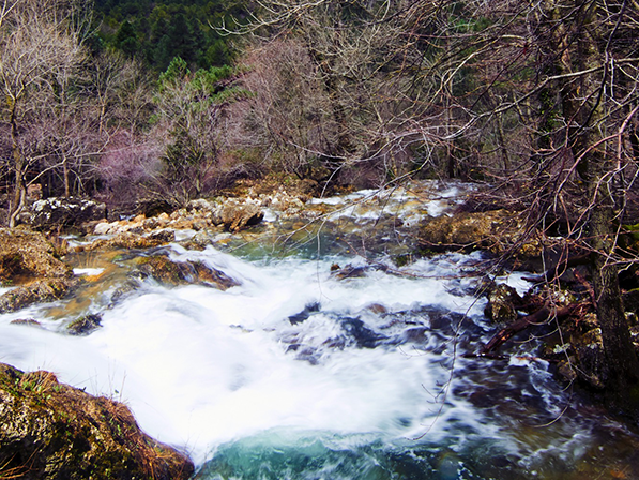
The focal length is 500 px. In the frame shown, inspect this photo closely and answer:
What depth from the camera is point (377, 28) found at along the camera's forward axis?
4.97 m

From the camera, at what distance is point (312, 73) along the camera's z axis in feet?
57.5

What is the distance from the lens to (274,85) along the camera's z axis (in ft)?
61.6

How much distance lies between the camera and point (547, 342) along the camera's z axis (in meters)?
6.07

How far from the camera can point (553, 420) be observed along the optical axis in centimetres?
463

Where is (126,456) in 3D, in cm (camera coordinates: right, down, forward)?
(-133, 150, 342)

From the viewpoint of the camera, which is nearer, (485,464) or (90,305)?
(485,464)

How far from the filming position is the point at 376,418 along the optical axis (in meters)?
5.16

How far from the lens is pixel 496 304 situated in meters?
6.83

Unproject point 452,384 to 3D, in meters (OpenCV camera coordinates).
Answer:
(1.49, 1.62, 5.57)

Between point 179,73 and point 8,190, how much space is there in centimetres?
955

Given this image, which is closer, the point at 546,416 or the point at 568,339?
the point at 546,416

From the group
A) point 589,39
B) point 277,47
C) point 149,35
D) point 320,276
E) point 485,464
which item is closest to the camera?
point 589,39

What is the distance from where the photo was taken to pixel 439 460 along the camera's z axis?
4.41 metres

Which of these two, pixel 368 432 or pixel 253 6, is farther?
pixel 253 6

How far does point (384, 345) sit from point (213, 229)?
7181mm

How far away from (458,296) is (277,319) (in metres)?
2.83

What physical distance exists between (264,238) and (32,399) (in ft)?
30.3

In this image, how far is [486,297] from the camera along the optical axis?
723cm

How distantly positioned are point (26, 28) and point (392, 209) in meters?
10.8

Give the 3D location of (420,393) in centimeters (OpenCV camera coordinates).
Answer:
(113, 172, 554)

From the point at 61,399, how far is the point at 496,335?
484 centimetres

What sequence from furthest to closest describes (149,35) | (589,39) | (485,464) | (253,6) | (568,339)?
(149,35) → (253,6) → (568,339) → (485,464) → (589,39)
